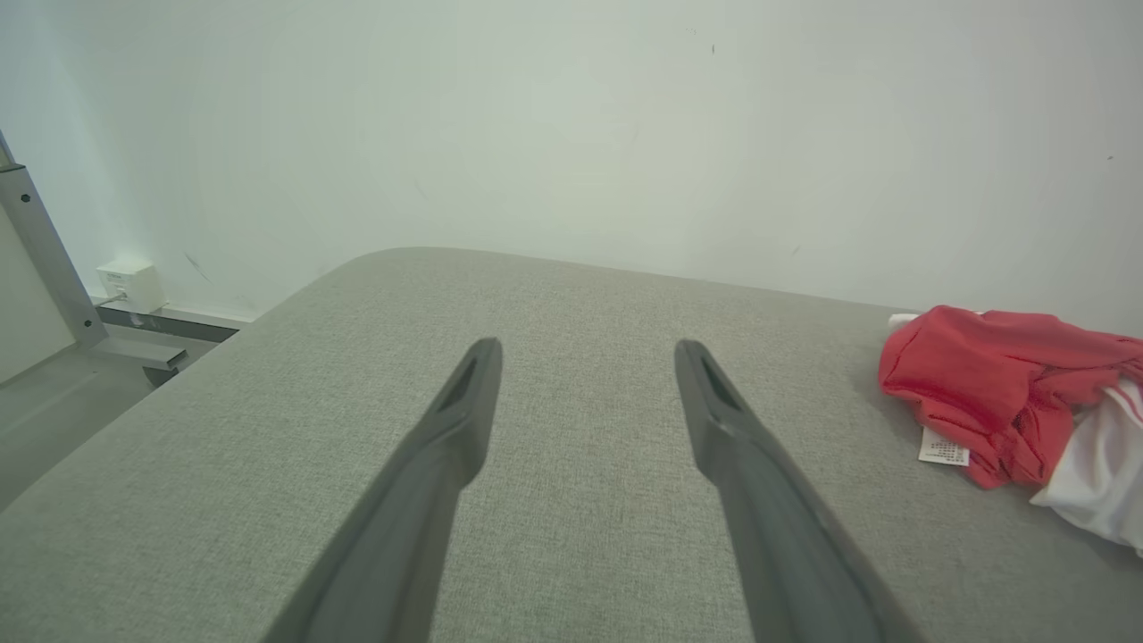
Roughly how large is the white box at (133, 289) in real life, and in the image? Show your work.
Physical size ≈ 10.5 cm
Endpoints: (123, 260), (141, 313)
Size in pixels = √((141 - 123)² + (313 - 260)²) = 56 px
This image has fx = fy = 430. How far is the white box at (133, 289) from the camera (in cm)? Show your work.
Depth = focal length × physical size / size in pixels = 430 × 10.5 / 56 = 80.6 cm
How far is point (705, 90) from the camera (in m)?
0.562
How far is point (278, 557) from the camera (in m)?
0.197
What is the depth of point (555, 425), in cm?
26.8
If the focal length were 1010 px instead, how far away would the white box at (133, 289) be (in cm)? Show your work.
Depth = focal length × physical size / size in pixels = 1010 × 10.5 / 56 = 189.4 cm
